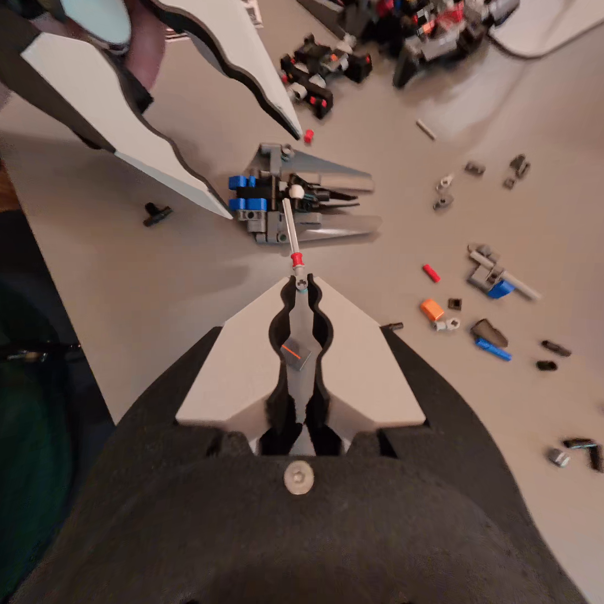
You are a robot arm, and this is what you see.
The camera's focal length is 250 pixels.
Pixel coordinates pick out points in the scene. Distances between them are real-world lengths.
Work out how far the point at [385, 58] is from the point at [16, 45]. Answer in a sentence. The straight-line distance between the point at [385, 58] and the point at [16, 45] is 28.3 centimetres.
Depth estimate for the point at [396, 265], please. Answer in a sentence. Judging by eye, the point at [396, 265] is 19.7 centimetres from the camera.
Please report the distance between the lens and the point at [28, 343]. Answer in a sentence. The point at [28, 343] appears at a camera distance of 19.2 centimetres.
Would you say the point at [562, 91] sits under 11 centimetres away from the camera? no
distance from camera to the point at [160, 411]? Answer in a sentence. The point at [160, 411] appears at a camera distance of 6.5 centimetres.
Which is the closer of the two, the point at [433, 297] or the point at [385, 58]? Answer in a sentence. From the camera's viewpoint, the closer of the point at [433, 297] and the point at [385, 58] is the point at [433, 297].
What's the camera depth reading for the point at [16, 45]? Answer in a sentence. The distance from the camera to the point at [16, 45] is 10.3 centimetres.
